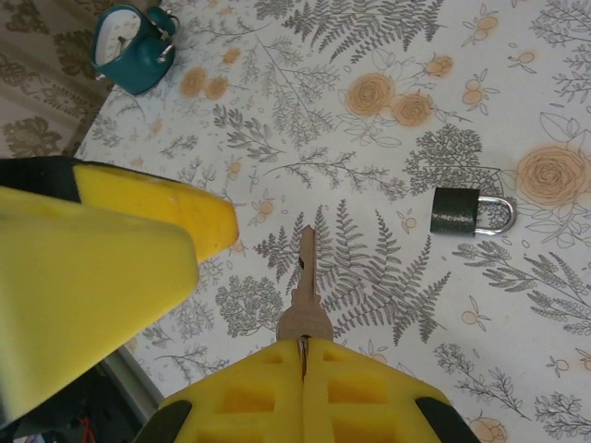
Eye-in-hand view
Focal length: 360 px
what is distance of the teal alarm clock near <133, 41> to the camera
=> 15.3 in
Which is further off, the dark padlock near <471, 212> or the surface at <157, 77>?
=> the surface at <157, 77>
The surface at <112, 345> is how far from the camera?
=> 2.6 in
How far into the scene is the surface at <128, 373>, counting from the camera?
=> 13.7 in
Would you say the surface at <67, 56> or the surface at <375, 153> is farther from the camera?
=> the surface at <67, 56>
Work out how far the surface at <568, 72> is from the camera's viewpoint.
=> 9.3 in
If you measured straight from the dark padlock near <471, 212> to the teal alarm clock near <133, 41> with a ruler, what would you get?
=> 15.0 in
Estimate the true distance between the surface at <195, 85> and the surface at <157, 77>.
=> 2.4 in
